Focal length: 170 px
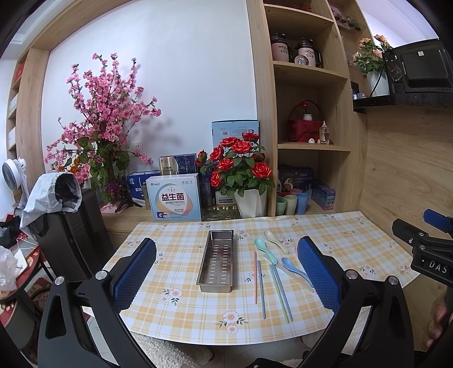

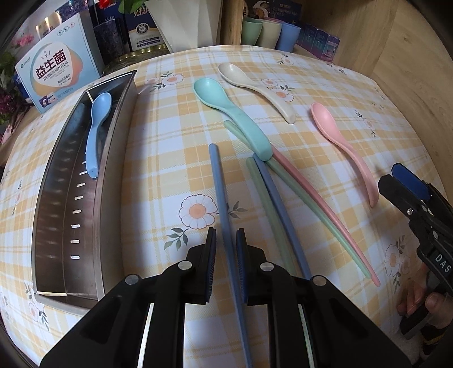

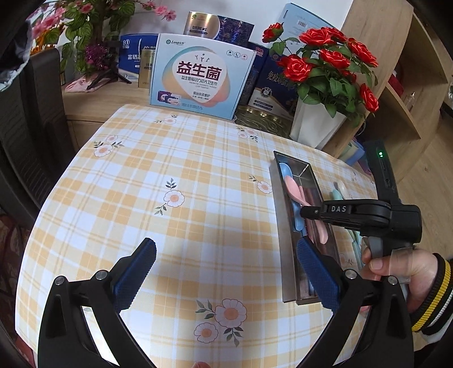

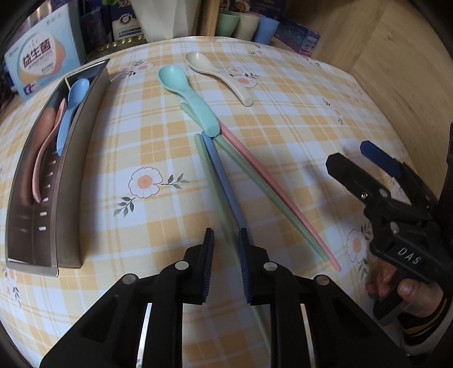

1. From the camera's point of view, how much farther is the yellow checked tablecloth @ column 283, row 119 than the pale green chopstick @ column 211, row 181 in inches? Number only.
2.2
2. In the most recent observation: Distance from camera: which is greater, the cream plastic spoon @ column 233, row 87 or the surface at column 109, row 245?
cream plastic spoon @ column 233, row 87
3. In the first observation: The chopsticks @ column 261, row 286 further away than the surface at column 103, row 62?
nope
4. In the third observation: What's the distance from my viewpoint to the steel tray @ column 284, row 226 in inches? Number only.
9.8
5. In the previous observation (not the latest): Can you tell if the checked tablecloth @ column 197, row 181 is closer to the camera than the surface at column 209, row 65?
yep
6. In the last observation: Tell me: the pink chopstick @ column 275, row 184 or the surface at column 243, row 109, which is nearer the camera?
pink chopstick @ column 275, row 184
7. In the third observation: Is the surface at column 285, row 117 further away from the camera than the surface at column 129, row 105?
yep
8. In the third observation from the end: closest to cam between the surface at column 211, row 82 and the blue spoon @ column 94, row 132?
blue spoon @ column 94, row 132
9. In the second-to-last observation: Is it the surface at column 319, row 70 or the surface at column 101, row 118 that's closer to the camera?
surface at column 319, row 70
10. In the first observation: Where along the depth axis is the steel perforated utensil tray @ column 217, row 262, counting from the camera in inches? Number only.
21.9
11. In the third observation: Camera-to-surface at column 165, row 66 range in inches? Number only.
15.2
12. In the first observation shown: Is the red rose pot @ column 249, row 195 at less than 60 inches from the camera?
yep
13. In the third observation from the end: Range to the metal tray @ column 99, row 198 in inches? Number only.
3.9
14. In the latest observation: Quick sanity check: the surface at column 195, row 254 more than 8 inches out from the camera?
nope
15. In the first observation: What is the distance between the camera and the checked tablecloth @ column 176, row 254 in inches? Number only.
23.3
